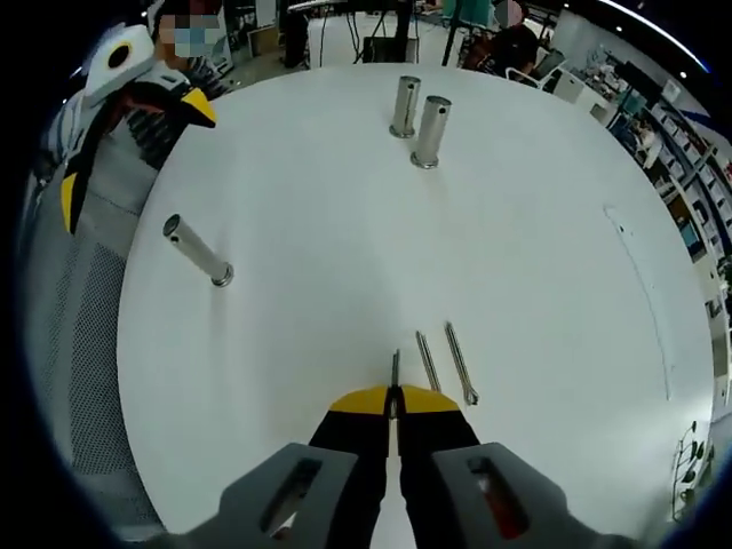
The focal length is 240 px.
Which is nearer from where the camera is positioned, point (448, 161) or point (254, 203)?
point (254, 203)

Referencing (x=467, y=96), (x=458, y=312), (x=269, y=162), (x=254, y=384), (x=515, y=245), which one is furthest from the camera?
(x=467, y=96)

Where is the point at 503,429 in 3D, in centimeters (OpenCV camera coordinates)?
(7.4, 9.0, 11.2)

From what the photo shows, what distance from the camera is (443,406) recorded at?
0.087 meters

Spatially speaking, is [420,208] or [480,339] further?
[420,208]

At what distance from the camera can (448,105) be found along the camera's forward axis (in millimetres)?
139

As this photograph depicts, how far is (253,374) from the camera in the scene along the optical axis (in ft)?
0.387

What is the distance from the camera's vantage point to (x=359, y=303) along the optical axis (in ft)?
0.460

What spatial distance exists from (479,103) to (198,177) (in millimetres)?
398

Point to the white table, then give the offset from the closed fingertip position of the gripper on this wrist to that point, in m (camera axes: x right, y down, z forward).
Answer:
(549,229), offset (0.148, -0.108, 0.052)

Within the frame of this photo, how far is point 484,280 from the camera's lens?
0.498 ft

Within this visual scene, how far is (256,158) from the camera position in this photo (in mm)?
194

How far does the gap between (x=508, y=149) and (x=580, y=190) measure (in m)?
0.112

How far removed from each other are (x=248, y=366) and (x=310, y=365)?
39 millimetres

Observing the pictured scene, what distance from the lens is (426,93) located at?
276mm

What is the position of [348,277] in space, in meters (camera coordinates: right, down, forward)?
(-0.020, -0.002, 0.147)

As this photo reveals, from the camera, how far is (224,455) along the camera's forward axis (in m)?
0.093

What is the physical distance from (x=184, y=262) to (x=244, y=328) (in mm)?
85
